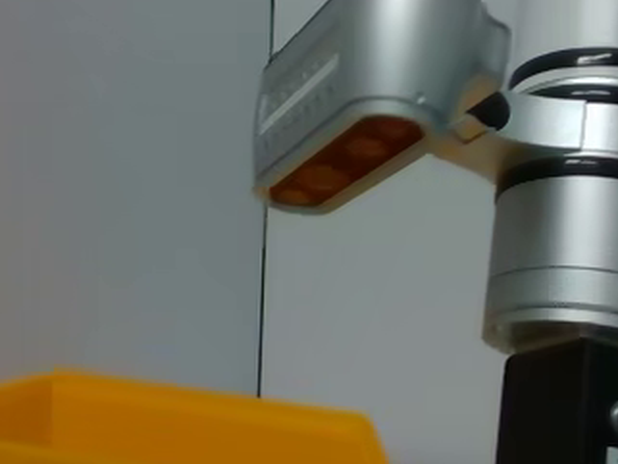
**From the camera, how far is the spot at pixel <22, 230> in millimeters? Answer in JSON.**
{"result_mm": 659}

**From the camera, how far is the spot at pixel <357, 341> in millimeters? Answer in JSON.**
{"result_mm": 925}

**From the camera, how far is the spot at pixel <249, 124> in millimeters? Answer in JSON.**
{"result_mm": 910}

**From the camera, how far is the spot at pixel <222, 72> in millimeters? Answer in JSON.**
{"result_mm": 866}

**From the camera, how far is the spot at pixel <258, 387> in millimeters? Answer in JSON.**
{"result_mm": 960}

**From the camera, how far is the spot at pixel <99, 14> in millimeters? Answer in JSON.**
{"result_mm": 715}

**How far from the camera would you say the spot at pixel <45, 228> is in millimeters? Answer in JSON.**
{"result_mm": 678}

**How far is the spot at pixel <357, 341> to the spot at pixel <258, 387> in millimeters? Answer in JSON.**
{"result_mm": 95}

